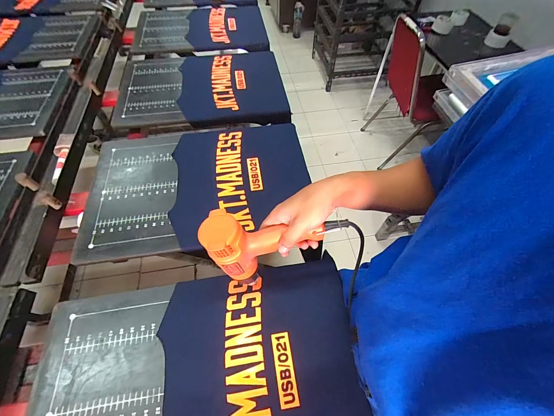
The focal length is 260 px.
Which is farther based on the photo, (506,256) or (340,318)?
(340,318)

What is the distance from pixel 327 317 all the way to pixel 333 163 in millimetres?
1635

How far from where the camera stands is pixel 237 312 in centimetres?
53.6

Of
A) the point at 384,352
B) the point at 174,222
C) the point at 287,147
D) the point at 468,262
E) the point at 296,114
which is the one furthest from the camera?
the point at 296,114

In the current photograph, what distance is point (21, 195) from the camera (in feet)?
2.322

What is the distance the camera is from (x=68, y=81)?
3.232 feet

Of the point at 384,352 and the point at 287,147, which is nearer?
the point at 384,352

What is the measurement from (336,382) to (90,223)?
2.207 feet

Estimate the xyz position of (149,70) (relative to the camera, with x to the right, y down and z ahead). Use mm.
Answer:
(-529, -568, 1068)

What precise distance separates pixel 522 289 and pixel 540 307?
0.048 ft

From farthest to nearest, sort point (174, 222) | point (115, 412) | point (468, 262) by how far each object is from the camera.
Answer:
point (174, 222)
point (115, 412)
point (468, 262)

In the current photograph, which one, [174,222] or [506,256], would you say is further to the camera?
[174,222]

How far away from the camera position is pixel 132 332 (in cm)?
51.4

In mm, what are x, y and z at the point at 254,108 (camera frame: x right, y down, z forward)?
(-82, -365, 949)

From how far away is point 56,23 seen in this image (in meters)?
1.324

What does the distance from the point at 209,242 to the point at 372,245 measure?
145.1 centimetres

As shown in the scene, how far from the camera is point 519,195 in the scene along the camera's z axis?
0.209 metres

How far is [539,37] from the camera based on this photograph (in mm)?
1297

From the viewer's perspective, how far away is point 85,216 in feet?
2.248

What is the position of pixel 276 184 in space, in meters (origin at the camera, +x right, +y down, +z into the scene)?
(-0.002, -0.066, 0.730)

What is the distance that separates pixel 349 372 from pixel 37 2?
7.770 ft

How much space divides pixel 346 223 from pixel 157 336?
427 mm

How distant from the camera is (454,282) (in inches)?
9.70
